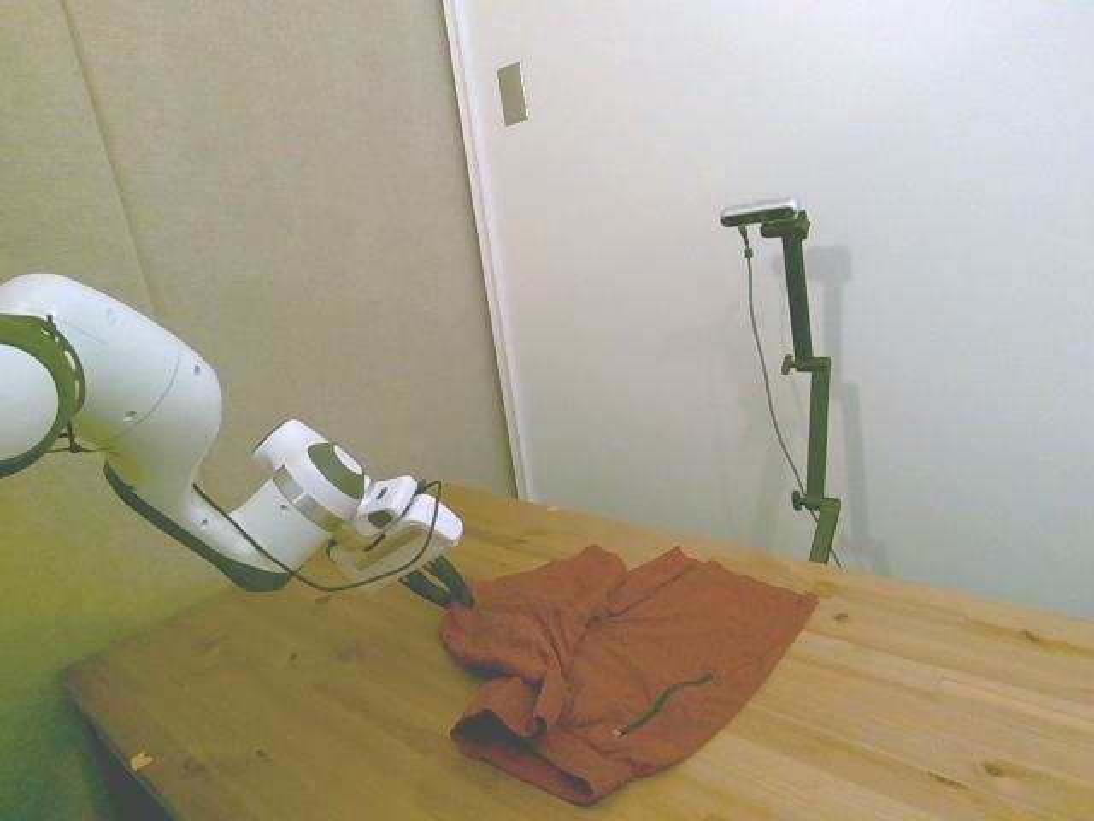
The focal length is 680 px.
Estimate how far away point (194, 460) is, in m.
0.600
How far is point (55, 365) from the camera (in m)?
0.426
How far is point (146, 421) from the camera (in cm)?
54.1
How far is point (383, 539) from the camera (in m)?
0.868
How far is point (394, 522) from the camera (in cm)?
84.4
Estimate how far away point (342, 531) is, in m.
0.846
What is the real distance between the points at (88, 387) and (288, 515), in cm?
27.3
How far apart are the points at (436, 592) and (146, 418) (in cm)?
50.0
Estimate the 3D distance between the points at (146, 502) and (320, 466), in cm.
17.6
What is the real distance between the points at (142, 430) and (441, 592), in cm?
50.2
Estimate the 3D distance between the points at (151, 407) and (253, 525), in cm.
22.6
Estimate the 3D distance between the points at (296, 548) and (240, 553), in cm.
5.7
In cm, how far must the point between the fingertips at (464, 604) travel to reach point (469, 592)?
3.0
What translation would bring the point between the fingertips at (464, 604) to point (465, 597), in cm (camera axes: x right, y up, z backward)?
0.6, 1.7, 2.7
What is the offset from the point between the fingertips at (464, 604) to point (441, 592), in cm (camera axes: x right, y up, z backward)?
-3.1, 1.6, -0.2
